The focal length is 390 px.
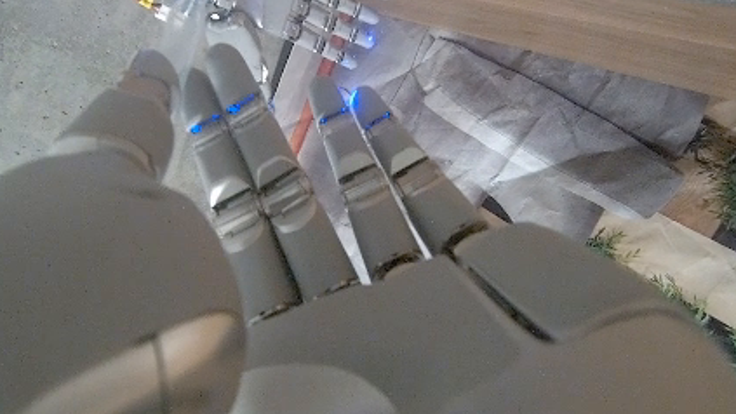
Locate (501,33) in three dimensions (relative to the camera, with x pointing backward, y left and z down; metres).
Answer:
(-0.611, -0.201, -0.245)

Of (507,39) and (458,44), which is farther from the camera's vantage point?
(458,44)

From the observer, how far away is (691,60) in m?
0.457

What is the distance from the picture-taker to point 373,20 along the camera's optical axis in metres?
0.409

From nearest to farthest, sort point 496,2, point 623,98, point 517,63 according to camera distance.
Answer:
point 496,2 → point 623,98 → point 517,63

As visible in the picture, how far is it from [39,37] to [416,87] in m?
0.647

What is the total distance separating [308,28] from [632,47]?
378 mm

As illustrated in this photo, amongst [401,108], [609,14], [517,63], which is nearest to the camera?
[609,14]

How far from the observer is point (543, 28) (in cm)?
52.5

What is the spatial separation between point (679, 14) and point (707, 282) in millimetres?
314

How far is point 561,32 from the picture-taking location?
1.685ft

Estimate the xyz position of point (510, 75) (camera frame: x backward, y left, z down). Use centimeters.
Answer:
(-66.1, -23.1, -20.0)

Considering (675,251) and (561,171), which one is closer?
(675,251)

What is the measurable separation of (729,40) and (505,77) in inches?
11.95

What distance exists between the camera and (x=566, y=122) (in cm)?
63.0

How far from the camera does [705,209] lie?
1.716 ft

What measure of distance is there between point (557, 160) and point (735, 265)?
0.751ft

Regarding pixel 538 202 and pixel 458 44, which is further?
pixel 458 44

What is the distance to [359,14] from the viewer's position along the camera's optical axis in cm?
40.4

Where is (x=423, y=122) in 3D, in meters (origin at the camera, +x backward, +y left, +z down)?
(-0.734, -0.099, -0.145)

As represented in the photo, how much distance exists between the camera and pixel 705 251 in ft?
1.713

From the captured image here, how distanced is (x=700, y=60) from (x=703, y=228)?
192mm

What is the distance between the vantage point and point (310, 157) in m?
0.874
